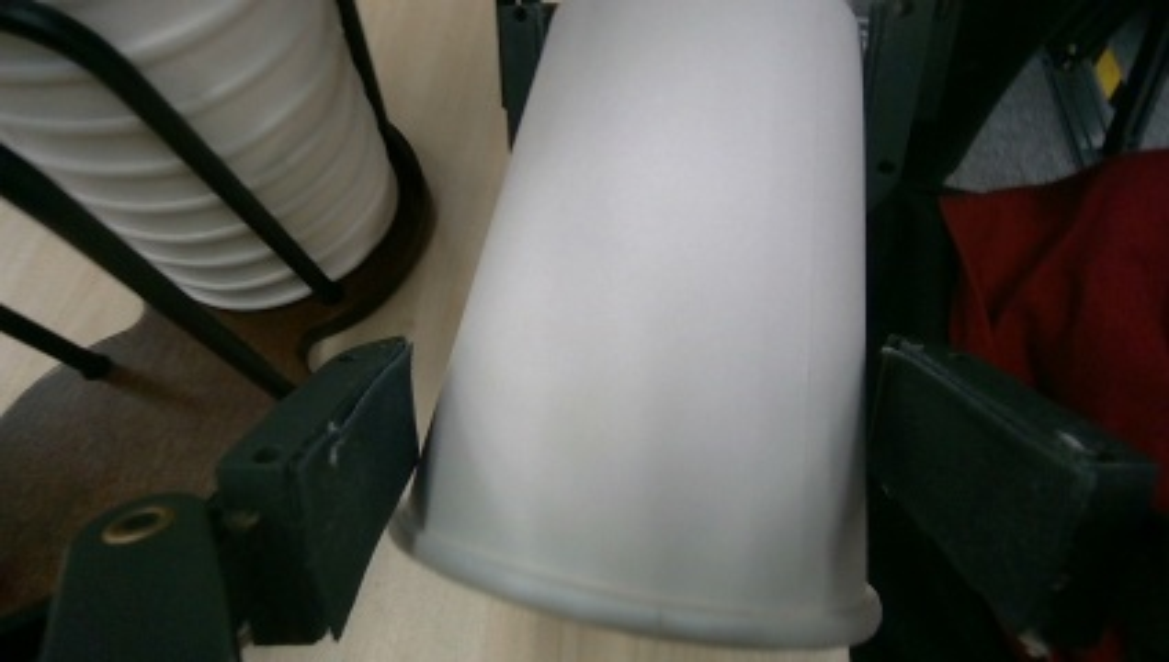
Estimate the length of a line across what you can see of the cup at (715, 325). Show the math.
Real size ≈ 5.6 cm
Endpoints: (461, 325), (864, 325)
Size in pixels = 864 - 461 = 403 px
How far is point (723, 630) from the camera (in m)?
0.064
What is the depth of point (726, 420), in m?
0.070
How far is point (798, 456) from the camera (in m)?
0.071
